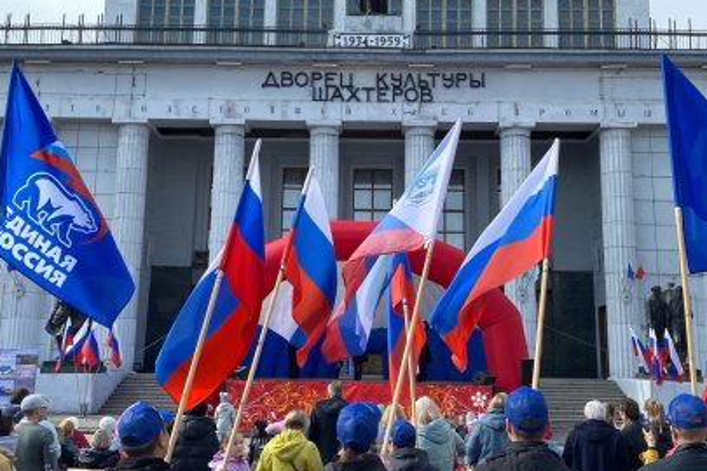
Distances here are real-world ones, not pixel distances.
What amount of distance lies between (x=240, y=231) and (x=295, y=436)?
264cm

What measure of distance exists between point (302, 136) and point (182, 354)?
87.9 ft

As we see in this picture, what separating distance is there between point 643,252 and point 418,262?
13.1 m

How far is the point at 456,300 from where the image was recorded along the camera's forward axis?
407 inches

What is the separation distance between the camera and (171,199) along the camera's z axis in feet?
119

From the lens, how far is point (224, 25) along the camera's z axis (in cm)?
3686

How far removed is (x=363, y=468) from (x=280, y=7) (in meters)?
34.4

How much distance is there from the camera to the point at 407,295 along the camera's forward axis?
11773 mm

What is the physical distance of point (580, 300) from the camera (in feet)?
115

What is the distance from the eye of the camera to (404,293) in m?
11.9

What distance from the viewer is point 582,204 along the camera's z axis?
36.0 metres

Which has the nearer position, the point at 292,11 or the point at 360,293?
the point at 360,293

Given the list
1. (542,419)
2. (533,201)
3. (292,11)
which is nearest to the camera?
(542,419)

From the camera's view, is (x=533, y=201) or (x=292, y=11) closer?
(x=533, y=201)

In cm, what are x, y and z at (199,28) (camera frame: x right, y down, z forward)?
(-606, -816, 3421)

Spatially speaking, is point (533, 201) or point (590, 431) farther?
point (533, 201)

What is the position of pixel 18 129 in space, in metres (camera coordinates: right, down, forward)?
(-3.62, -1.14, 9.45)

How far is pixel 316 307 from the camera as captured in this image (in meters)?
11.1

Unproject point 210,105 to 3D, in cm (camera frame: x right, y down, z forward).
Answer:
(-541, -492, 3290)

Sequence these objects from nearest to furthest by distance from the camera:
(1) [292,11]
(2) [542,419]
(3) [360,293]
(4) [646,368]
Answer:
(2) [542,419]
(3) [360,293]
(4) [646,368]
(1) [292,11]

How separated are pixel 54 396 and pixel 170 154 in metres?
12.5

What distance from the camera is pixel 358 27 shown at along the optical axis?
33238 millimetres

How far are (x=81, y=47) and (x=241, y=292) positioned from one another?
2654cm
